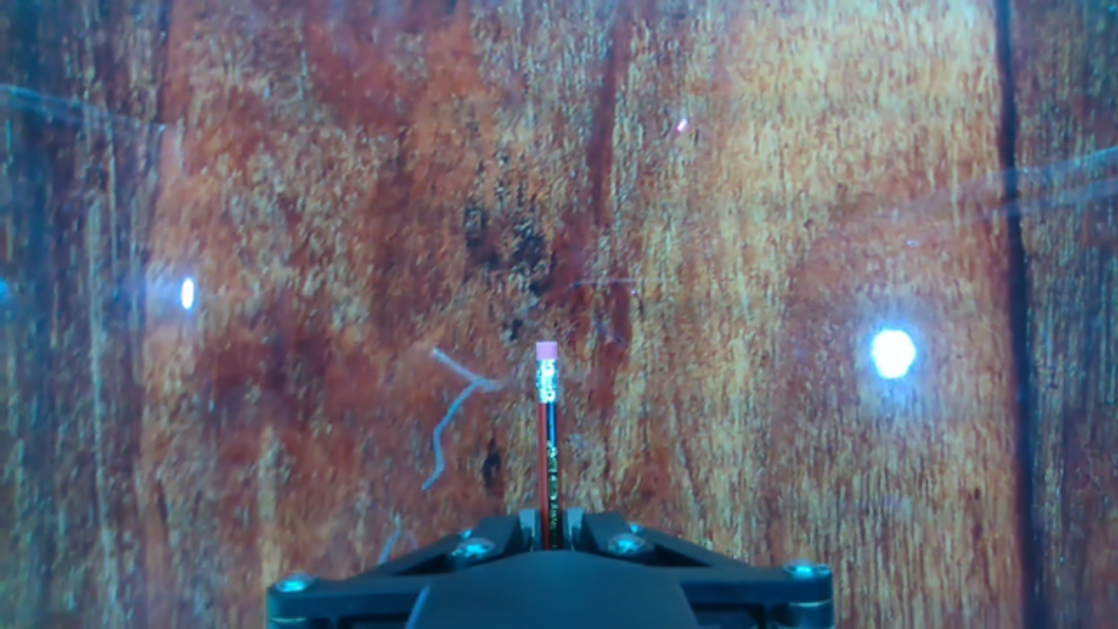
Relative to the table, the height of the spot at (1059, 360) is 0 cm.
